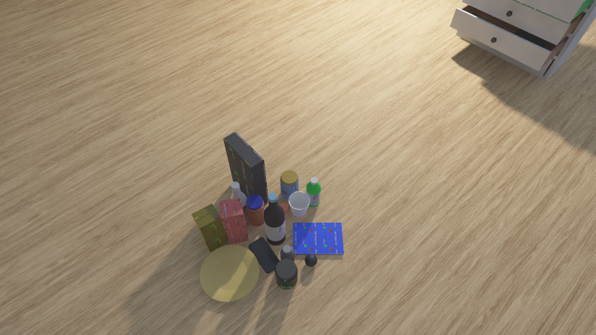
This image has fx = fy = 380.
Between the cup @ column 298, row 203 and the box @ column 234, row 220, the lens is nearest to the box.
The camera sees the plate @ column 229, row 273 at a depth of 1.4 meters.
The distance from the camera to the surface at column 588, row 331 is 1.3 meters.
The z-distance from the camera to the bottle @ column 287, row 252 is 1.3 meters.
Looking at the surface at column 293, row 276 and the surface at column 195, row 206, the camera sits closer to the surface at column 293, row 276.
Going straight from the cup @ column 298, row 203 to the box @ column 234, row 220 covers 0.3 meters.
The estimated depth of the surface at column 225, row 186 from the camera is 1.6 meters.
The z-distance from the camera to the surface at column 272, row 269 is 1.4 meters.
